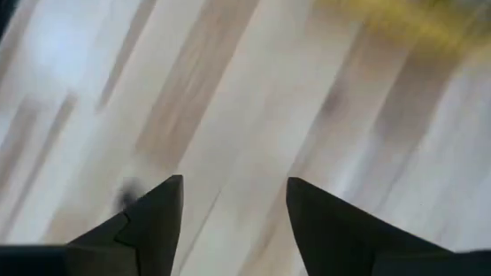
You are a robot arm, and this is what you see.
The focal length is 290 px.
* **tool tip to the yellow basket located at (x=439, y=24):** 0.234 m.
